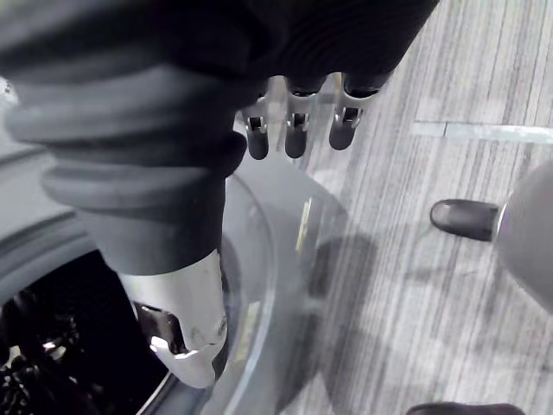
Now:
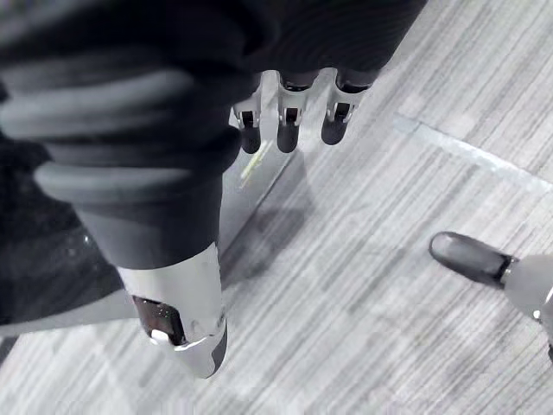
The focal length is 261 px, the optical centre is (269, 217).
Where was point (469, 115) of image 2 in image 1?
[495, 97]
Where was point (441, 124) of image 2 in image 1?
[470, 117]
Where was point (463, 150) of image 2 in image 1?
[508, 132]
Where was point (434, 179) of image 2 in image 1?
[493, 172]
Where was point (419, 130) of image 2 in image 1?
[449, 130]
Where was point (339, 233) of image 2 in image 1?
[417, 265]
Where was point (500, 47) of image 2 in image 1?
[489, 25]
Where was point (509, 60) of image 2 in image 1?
[505, 34]
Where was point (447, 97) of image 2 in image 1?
[461, 89]
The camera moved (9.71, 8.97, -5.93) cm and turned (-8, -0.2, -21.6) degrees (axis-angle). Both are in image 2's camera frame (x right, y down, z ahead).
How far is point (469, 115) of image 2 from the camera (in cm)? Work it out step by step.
Match in image 1: (495, 97)
Lens distortion: small
Without the rotation = (495, 97) rotated by (8, 0.2, 21.6) degrees = (545, 151)
Disparity in x = 545 - 469 = 76 px
Pixels from centre = 545 - 269 = 276 px
Depth = (focal length * move right - pixels from centre * move ahead) / disparity = (261 * 9.71 - 276 * (-5.93)) / 76 = (2534.31 - (-1636.68)) / 76 = 4170.99 / 76 = 54.9 cm
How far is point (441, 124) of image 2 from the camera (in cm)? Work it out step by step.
Match in image 1: (470, 117)
Lens distortion: small
Without the rotation = (470, 117) rotated by (8, 0.2, 21.6) degrees = (511, 161)
Disparity in x = 511 - 441 = 70 px
Pixels from centre = 511 - 269 = 242 px
Depth = (focal length * move right - pixels from centre * move ahead) / disparity = (261 * 9.71 - 242 * (-5.93)) / 70 = (2534.31 - (-1435.06)) / 70 = 3969.37 / 70 = 56.7 cm
